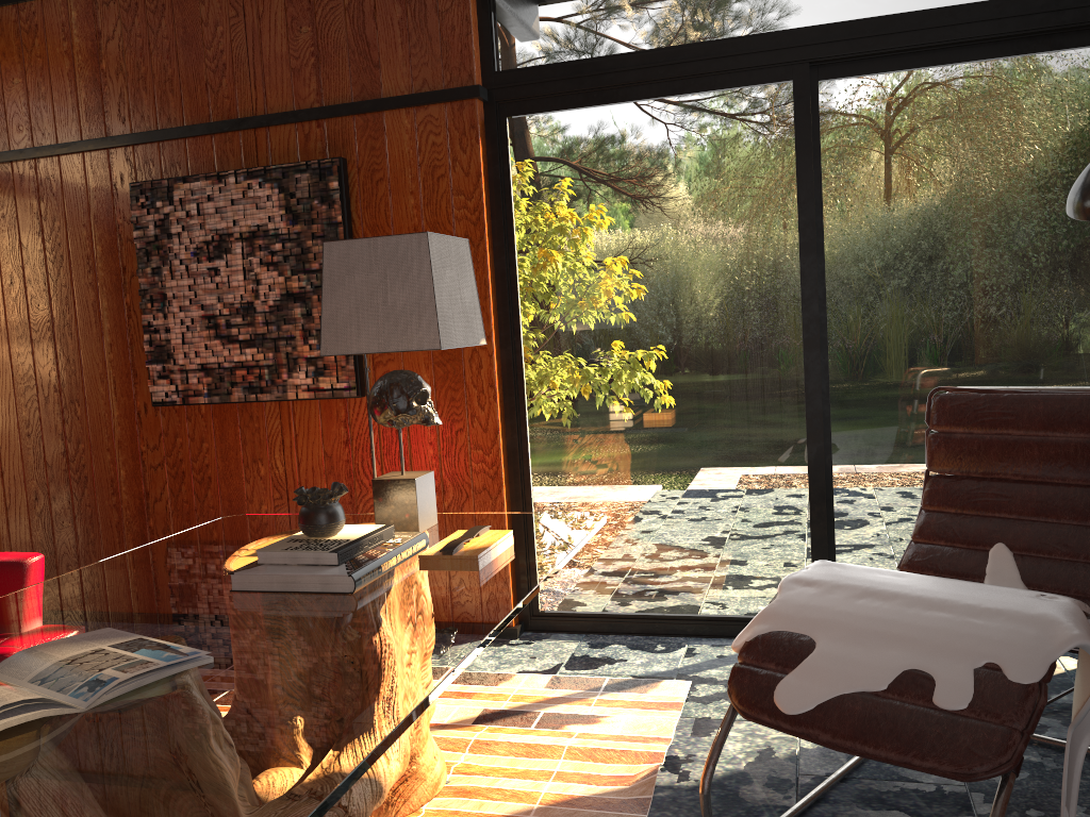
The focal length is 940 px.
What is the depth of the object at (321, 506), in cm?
206.8
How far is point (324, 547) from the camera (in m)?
2.046
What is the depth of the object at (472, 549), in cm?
208.5
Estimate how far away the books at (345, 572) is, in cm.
205.6
